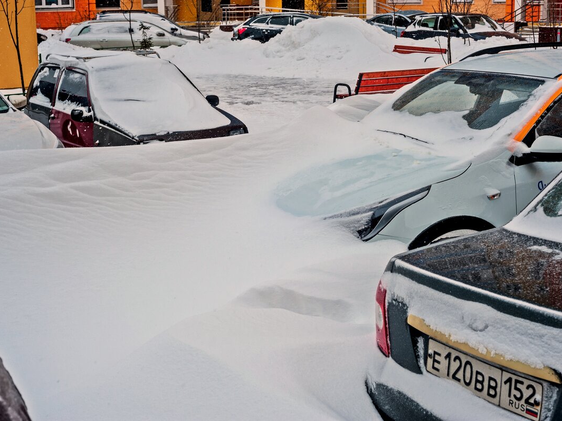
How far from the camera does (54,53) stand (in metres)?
9.81

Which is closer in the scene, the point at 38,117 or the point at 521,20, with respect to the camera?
the point at 38,117

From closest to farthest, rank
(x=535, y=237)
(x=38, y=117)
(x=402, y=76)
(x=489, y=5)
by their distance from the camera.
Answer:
(x=535, y=237) < (x=38, y=117) < (x=402, y=76) < (x=489, y=5)

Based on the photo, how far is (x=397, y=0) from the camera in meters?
39.7

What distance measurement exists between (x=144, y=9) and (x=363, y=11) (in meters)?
12.9

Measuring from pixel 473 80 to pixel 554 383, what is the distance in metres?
3.51

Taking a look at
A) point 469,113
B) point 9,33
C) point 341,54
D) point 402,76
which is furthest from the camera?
point 341,54

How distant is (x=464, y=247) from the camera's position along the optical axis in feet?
8.53

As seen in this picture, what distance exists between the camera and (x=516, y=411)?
1.95 metres

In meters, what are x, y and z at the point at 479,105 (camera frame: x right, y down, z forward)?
(1.46, -0.77, 4.75)

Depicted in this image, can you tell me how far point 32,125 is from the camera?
7.08 meters

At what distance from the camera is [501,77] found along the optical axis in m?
4.79

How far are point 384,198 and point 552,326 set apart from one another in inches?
89.7

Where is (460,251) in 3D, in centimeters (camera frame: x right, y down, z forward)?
(71, 16, 255)

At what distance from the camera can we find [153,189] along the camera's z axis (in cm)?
548

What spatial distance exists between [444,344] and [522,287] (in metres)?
0.32

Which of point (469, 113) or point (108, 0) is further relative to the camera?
point (108, 0)

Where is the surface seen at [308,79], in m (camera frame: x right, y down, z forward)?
(0.83, -3.91, 19.22)

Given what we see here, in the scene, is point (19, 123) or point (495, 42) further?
point (495, 42)

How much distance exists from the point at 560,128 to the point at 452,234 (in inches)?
46.3

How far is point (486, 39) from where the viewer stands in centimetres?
2217

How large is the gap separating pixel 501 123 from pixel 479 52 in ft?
5.10

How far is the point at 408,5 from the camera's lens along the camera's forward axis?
38903mm
